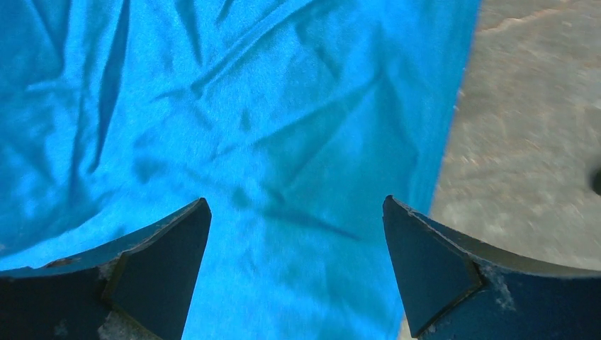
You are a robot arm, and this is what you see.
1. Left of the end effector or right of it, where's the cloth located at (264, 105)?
left
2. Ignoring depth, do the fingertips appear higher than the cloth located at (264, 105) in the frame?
no
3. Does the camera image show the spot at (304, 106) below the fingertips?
no
